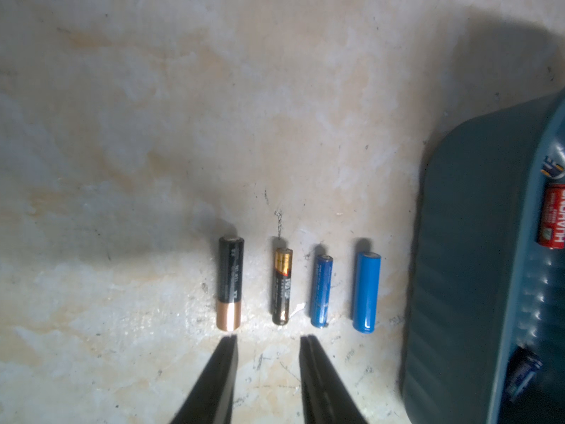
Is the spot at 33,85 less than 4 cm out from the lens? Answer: no
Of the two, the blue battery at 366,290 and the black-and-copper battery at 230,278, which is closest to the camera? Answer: Looks like the black-and-copper battery.
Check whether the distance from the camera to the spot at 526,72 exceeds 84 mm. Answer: yes
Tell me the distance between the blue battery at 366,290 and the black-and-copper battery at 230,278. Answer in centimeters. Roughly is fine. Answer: Roughly 9 cm in a straight line.
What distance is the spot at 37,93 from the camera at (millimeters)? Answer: I'd estimate 103 mm.
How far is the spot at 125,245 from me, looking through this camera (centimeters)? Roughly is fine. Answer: About 12 cm from the camera.
